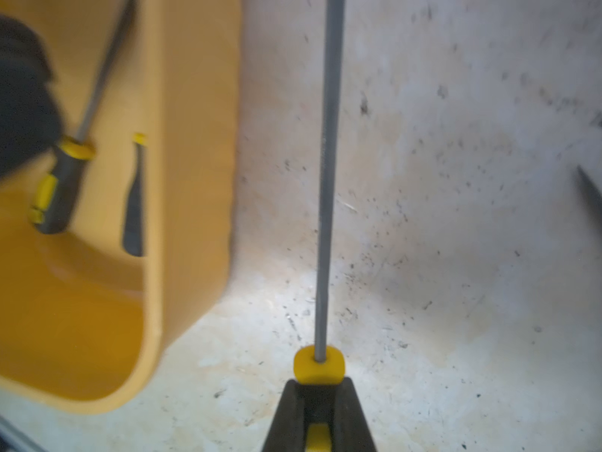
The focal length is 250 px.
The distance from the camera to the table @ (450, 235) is 11.6 cm.
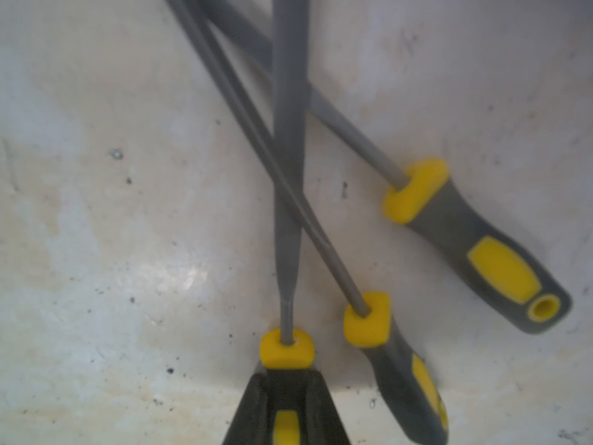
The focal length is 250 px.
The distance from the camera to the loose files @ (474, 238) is 6.4 cm.
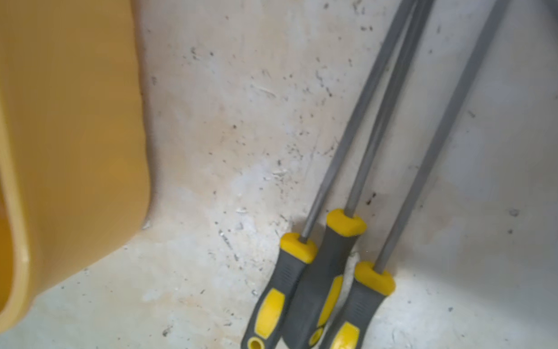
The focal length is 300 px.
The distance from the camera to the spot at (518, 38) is 9.0 cm.
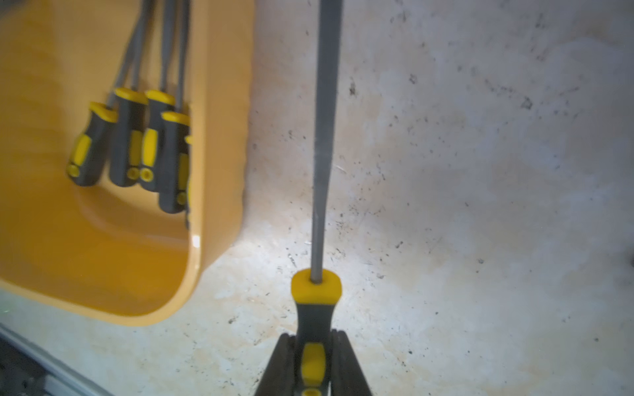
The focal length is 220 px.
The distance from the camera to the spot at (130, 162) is 15.2 cm.
